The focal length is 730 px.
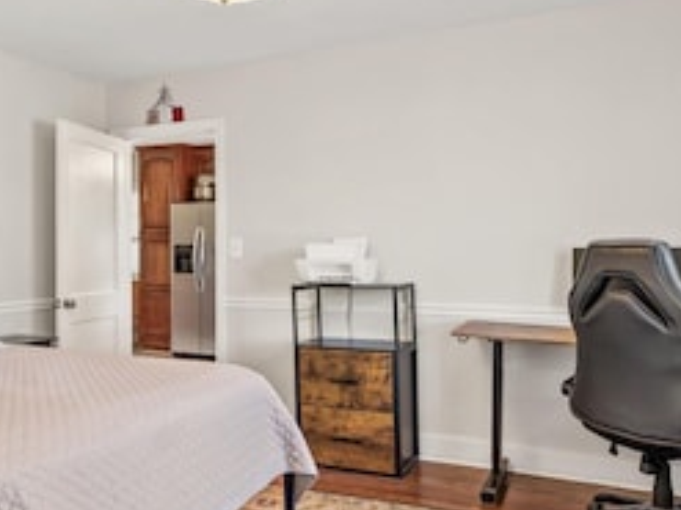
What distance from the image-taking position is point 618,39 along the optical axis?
155 inches

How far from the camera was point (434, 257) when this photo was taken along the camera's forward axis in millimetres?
4257

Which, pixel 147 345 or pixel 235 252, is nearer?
pixel 235 252

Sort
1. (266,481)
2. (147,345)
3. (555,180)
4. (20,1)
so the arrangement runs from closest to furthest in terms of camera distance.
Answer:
(266,481), (20,1), (555,180), (147,345)

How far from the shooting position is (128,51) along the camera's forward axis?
13.8ft

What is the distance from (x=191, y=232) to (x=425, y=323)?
10.3ft

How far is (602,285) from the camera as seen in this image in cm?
301

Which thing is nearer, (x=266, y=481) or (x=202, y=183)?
(x=266, y=481)

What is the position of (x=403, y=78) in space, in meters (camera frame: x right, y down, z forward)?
(0.32, -1.02, 4.29)

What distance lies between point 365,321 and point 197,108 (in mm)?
1780

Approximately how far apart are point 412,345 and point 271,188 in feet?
4.23

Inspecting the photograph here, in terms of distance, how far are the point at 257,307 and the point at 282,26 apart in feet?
5.71

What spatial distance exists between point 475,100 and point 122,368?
2480mm

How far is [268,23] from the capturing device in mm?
3870

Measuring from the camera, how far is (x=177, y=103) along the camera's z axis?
479 cm

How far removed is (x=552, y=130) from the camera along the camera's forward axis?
4.04m

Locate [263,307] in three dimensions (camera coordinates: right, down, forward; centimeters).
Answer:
(-53, 33, 462)

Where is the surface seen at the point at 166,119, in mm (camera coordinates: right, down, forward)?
(-1213, -928, 4815)

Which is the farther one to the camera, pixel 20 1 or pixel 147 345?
pixel 147 345

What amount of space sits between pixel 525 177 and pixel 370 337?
4.04 feet

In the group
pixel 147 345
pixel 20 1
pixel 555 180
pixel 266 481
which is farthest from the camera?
pixel 147 345

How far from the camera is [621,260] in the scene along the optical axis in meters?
2.92

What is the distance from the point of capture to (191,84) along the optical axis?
15.6 feet
